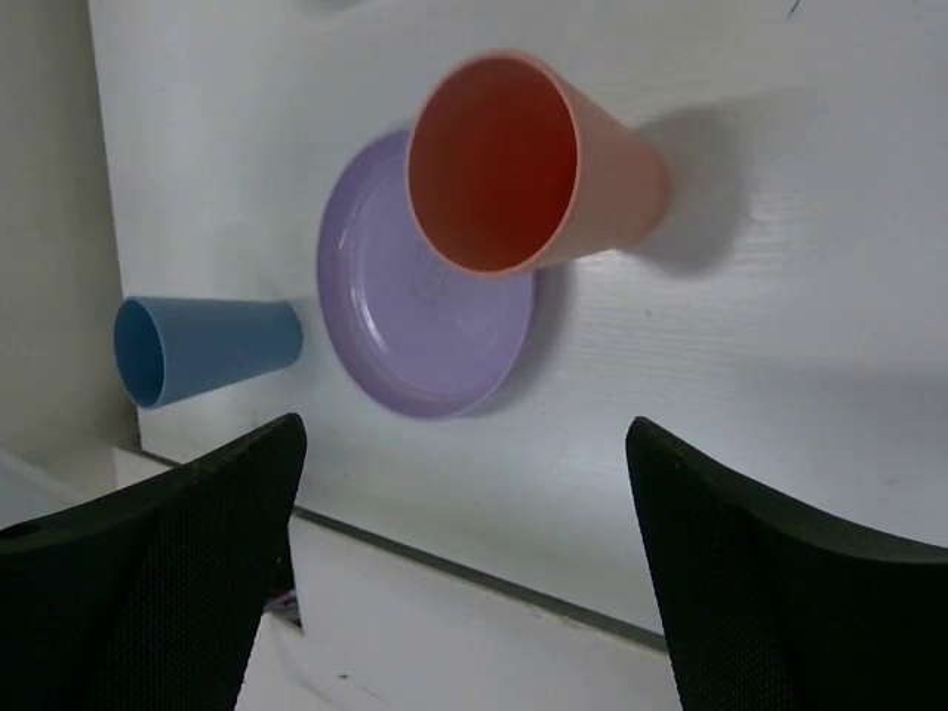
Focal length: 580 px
Would an arrow drawn from the gripper pointing toward the blue cup aim to the left or right? Answer: Left
If the camera panned left, would the blue cup's distance from the centre of the view grow? Answer: No
